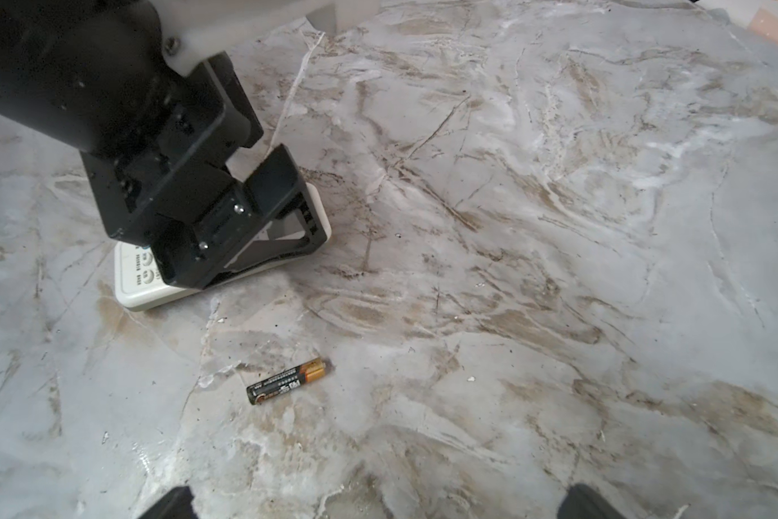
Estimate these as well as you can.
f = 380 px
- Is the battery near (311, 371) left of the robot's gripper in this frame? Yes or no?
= Yes
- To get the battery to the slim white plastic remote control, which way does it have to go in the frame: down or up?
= up
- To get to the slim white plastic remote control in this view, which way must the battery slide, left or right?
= left
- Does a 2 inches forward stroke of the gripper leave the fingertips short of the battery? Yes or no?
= Yes
